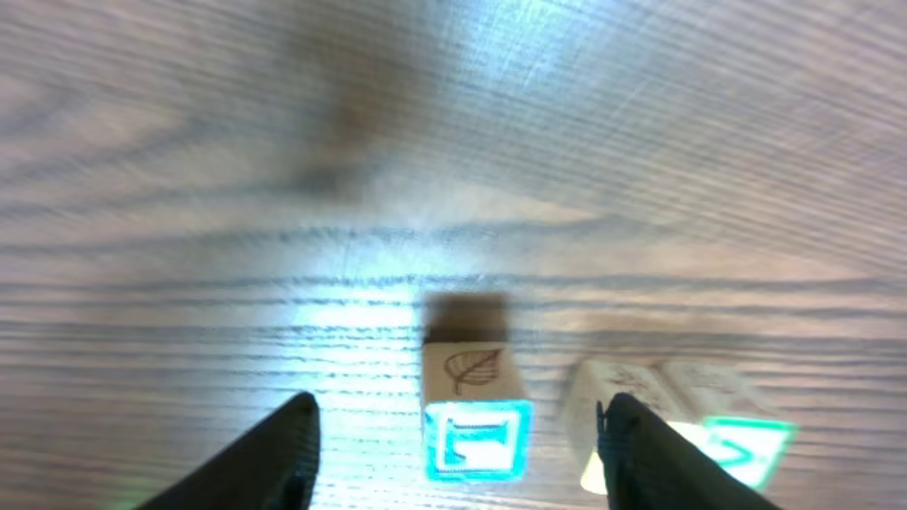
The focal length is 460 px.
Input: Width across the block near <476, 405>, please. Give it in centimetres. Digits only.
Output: 3.1
